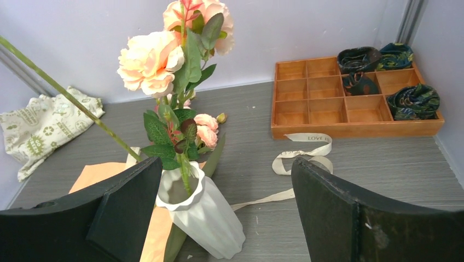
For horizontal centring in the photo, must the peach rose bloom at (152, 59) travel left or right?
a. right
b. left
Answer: a
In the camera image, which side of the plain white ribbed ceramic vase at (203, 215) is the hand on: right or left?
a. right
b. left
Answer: a
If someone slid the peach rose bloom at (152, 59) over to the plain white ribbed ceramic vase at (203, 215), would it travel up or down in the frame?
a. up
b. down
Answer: b
